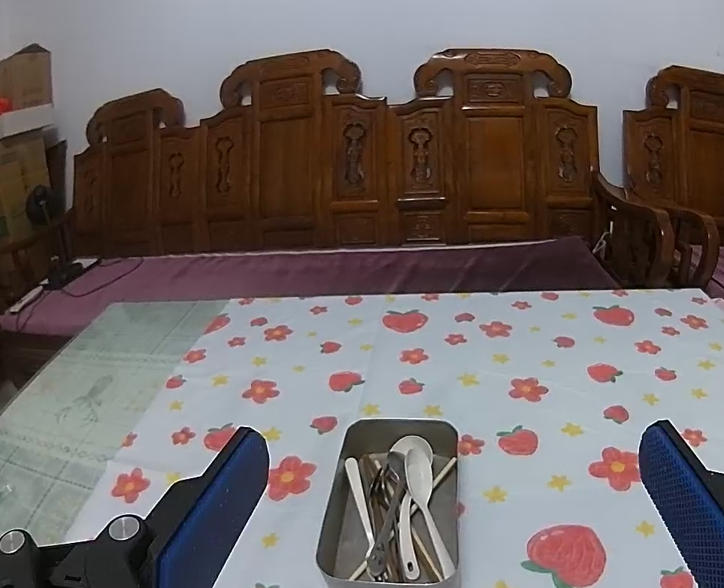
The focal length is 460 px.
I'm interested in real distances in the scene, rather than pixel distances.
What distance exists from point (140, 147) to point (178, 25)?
0.498 m

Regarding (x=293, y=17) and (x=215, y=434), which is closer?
(x=215, y=434)

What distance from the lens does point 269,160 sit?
5.142ft

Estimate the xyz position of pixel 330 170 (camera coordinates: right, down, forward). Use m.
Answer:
(-0.116, -0.416, 1.532)

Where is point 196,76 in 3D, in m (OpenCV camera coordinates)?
(-0.667, -0.814, 1.557)

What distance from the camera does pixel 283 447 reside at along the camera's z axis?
0.557 meters

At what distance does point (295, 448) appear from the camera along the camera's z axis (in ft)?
1.816

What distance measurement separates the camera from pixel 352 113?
148.1cm

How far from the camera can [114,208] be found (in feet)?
5.651

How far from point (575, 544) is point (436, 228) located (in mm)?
1218

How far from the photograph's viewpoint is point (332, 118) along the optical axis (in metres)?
1.496

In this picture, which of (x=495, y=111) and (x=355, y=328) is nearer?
(x=355, y=328)

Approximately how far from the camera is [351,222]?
154.5cm

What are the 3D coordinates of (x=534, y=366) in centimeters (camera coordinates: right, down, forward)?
(25.3, 10.9, 64.6)

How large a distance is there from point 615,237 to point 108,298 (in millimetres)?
1569

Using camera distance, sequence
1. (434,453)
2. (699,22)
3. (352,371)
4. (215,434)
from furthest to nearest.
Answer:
(699,22), (352,371), (215,434), (434,453)

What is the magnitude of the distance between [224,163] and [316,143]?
36.1 centimetres

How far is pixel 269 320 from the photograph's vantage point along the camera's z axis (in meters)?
0.875

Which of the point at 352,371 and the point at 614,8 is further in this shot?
the point at 614,8

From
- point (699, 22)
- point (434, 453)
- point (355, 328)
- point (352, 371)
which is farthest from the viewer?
point (699, 22)

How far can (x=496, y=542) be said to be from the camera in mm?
391

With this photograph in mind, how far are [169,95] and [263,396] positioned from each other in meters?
1.443

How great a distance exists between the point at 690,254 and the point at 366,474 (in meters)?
0.981
